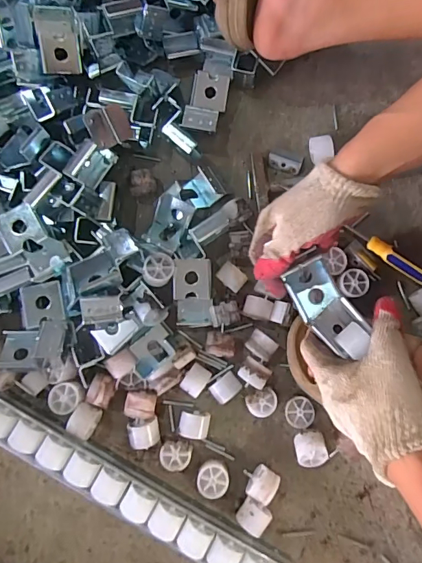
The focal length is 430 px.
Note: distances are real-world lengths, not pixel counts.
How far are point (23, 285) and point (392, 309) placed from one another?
16.17 inches

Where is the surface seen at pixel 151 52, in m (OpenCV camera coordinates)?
(-0.083, -0.320, 0.578)

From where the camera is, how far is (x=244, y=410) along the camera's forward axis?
54.4 centimetres

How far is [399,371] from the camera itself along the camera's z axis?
339 millimetres

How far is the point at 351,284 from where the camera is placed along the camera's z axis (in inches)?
20.57

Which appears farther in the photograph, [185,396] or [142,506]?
[185,396]

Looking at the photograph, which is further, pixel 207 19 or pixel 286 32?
pixel 207 19

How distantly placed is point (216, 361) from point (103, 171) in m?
0.277

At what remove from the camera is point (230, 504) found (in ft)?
1.754

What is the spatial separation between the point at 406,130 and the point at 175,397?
396 millimetres

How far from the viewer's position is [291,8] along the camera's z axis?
0.459 meters

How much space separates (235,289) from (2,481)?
35.0 cm

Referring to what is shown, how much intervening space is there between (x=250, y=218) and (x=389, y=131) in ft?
0.834

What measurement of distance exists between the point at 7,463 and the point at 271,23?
0.602m

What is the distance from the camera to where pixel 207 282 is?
519 mm

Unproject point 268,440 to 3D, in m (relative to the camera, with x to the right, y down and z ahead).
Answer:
(0.071, 0.187, 0.538)

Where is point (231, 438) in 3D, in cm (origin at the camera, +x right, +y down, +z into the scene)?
(2.7, 18.5, 54.2)

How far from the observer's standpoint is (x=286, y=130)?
0.564 m

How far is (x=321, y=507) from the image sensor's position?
0.527 m

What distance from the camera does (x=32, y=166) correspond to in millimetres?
540

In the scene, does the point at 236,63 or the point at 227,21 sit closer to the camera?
the point at 227,21
